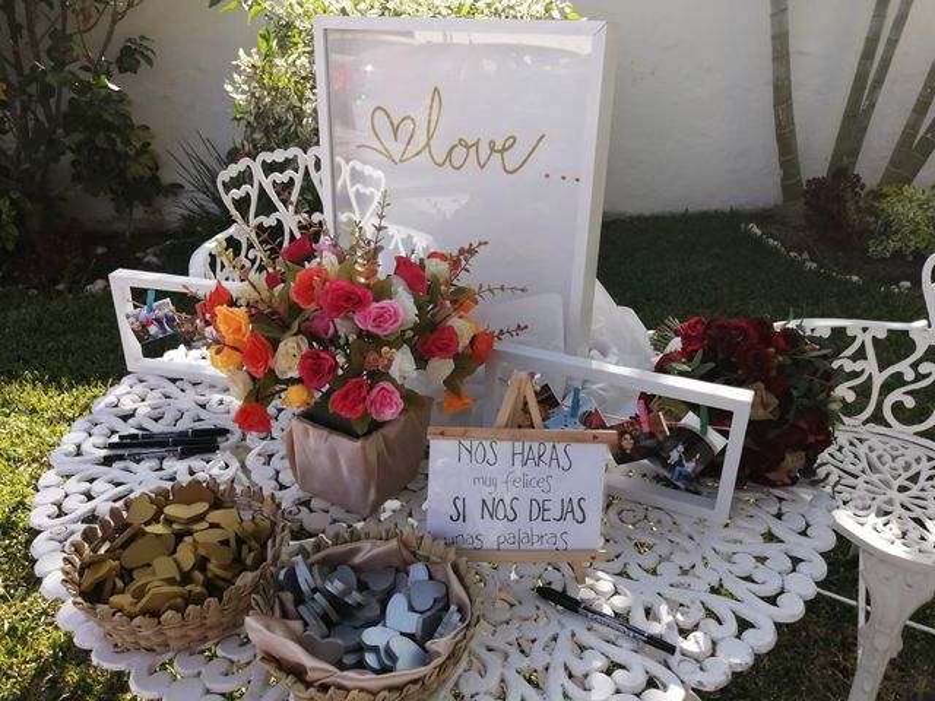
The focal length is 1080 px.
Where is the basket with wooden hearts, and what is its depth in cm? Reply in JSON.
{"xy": [176, 565], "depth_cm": 104.6}
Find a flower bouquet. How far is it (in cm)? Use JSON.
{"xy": [348, 354], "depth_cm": 114.2}
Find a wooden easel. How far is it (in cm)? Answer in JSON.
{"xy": [512, 431], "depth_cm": 112.3}
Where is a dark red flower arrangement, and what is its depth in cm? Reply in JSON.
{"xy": [772, 384], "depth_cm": 125.6}
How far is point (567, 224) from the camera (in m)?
1.41
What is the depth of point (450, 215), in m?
1.48
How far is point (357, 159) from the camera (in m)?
1.50
